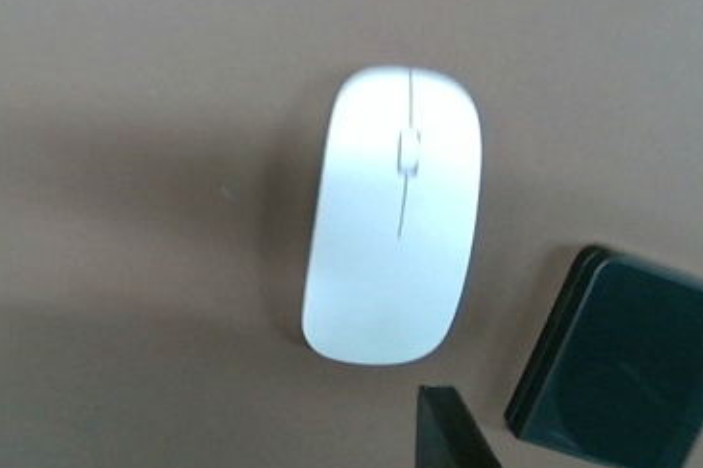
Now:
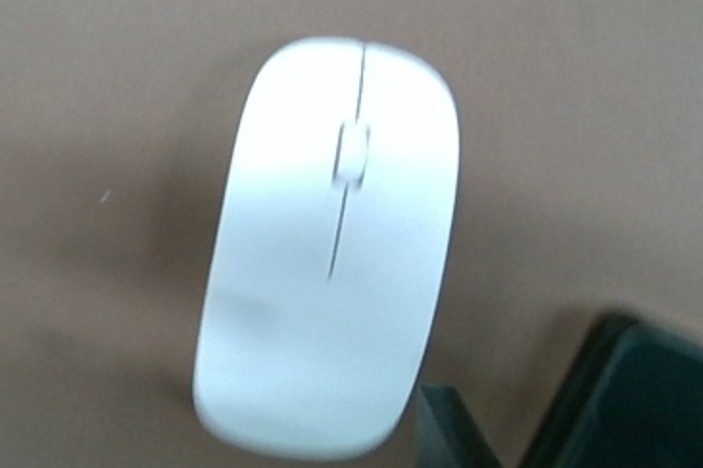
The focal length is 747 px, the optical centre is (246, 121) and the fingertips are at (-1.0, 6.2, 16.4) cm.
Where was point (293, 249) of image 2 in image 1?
[370, 221]
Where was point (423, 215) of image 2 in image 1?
[460, 192]
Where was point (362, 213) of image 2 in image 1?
[418, 193]
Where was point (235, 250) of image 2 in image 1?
[329, 225]
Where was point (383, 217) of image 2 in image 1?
[433, 195]
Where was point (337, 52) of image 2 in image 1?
[392, 78]
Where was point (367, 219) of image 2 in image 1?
[422, 196]
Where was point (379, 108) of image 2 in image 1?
[425, 117]
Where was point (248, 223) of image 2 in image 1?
[338, 205]
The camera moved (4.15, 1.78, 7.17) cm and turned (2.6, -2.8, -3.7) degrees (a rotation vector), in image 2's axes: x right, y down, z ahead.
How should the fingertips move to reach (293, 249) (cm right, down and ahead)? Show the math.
Match in image 1: (370, 221)
Lens distortion: small
With the camera's turn undone = (370, 221) rotated by (-2.6, 2.8, 3.7) degrees = (401, 266)
Parallax in x = 401 - 293 = 108 px
Pixels from centre = 401 - 246 = 155 px
Depth = (focal length * move right - pixels from centre * move ahead) / parallax = (747 * 4.15 - 155 * 7.17) / 108 = (3100.05 - 1111.35) / 108 = 1988.7 / 108 = 18.4 cm
Right of the camera = (x - centre x) * depth / focal length = (293 - 246) * 18.4 / 747 = 1.2 cm
Down from the camera = (y - centre y) * depth / focal length = (249 - 121) * 18.4 / 747 = 3.2 cm
Offset = (right, down, depth) - fingertips = (1.2, 3.2, 18.4) - (-1.0, 6.2, 16.4) = (2.2, -3.0, 2.0) cm
Between the fingers? no
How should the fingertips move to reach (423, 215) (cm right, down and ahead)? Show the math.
Match in image 1: (460, 192)
Lens distortion: small
With the camera's turn undone = (460, 192) rotated by (-2.6, 2.8, 3.7) degrees = (495, 243)
Parallax in x = 495 - 423 = 72 px
Pixels from centre = 495 - 246 = 249 px
Depth = (focal length * move right - pixels from centre * move ahead) / parallax = (747 * 4.15 - 249 * 7.17) / 72 = (3100.05 - 1785.33) / 72 = 1314.72 / 72 = 18.3 cm
Right of the camera = (x - centre x) * depth / focal length = (423 - 246) * 18.3 / 747 = 4.3 cm
Down from the camera = (y - centre y) * depth / focal length = (215 - 121) * 18.3 / 747 = 2.3 cm
Offset = (right, down, depth) - fingertips = (4.3, 2.3, 18.3) - (-1.0, 6.2, 16.4) = (5.3, -3.9, 1.9) cm
Between the fingers? no
